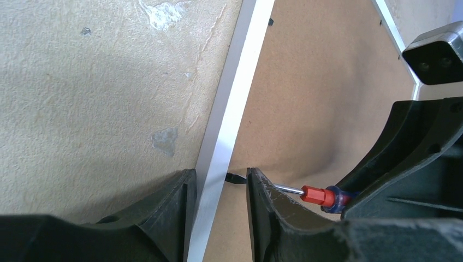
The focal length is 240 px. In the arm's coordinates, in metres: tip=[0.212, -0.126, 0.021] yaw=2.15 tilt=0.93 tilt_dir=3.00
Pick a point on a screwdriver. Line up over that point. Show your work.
Screwdriver: at (332, 197)
Where the gripper would land: (218, 171)
Offset right in the image ≈ 0.073 m
Offset up in the image ≈ -0.027 m
Image right, in the arm's axes = (cos(yaw), sin(yaw)) = (cos(2.15), sin(2.15)) = (-0.547, 0.837)
Image up, in the arm's axes = (-sin(yaw), cos(yaw)) = (-0.837, -0.547)
Move = offset right × image right + offset up × image up = 0.073 × (-0.547, 0.837) + (-0.027) × (-0.837, -0.547) = (-0.017, 0.076) m
Target = tip + move = (0.212, -0.126) + (-0.017, 0.076) = (0.195, -0.050) m
Length of the move = √((-0.017)² + 0.076²) = 0.078 m
Lined up to begin with (within 0.02 m)? 0.078 ≥ 0.02, so no
